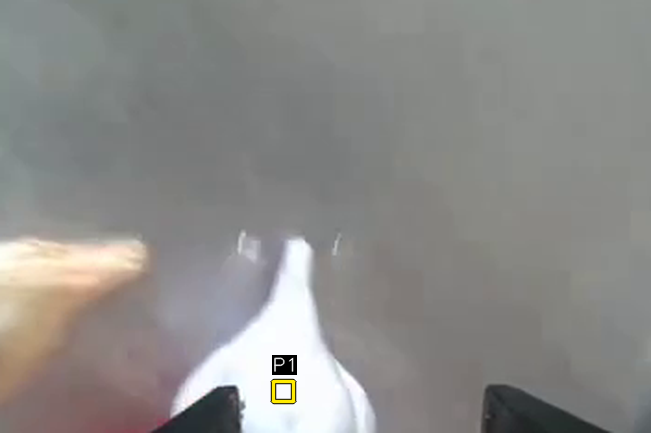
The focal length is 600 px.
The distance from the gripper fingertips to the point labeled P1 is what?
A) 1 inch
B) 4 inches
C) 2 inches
C)
